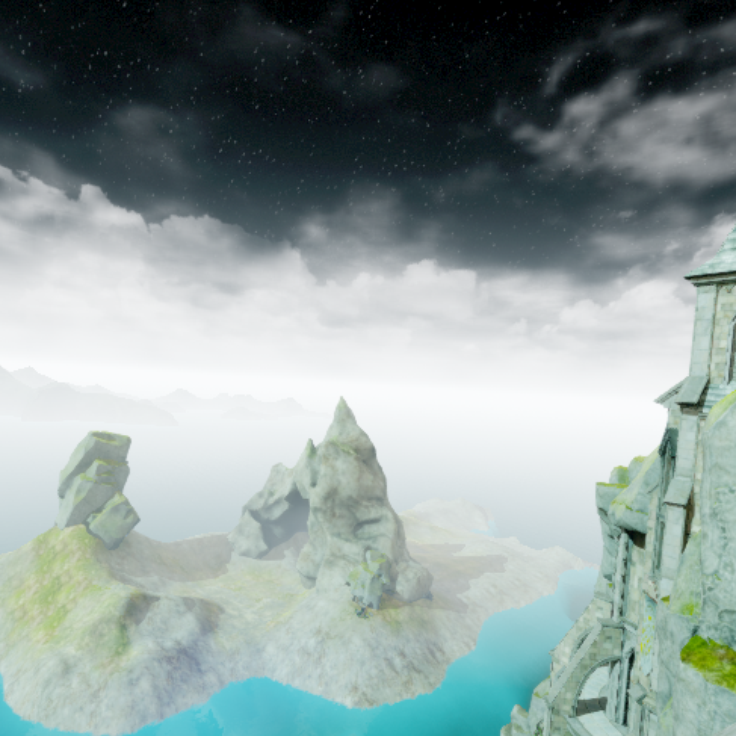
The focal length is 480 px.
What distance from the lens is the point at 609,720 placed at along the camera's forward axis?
3080 cm

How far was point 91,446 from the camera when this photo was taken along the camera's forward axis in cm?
7381

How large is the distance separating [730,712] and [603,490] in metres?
29.5

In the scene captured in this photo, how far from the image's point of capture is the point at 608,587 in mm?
41836

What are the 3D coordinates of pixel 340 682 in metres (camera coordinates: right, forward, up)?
(-3.34, 53.57, -37.26)

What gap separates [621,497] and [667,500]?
8.53 m

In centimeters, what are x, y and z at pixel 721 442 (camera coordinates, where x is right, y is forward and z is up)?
(530, 746, -118)

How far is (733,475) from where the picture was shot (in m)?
7.26

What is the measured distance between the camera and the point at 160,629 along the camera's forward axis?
5575 centimetres

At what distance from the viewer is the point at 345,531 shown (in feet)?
239

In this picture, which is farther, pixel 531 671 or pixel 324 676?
pixel 531 671

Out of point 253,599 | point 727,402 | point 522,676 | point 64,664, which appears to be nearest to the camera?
point 727,402

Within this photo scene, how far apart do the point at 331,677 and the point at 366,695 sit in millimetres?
4562

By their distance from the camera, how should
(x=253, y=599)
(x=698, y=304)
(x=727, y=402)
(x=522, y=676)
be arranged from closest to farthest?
(x=727, y=402), (x=698, y=304), (x=522, y=676), (x=253, y=599)

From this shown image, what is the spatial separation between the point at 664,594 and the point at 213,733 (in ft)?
155

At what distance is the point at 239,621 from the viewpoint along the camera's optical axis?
6333 cm

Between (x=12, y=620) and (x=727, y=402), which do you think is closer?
(x=727, y=402)

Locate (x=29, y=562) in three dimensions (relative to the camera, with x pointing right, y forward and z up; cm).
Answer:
(-4828, 6428, -2802)

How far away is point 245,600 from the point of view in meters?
70.0

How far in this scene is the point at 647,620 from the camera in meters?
24.5

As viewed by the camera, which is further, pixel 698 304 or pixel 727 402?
pixel 698 304

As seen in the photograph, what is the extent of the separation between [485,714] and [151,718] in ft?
126

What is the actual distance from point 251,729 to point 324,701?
27.6ft
